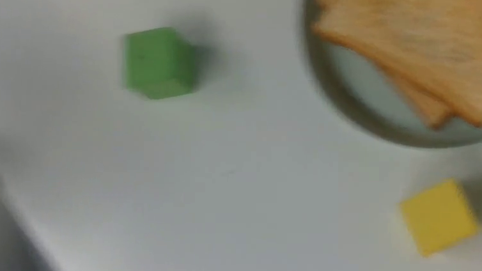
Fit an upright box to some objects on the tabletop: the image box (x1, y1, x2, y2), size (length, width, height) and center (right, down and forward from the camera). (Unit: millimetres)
green cube: [125, 27, 196, 100]; [40, 35, 35]; [-51, -44, 410] mm

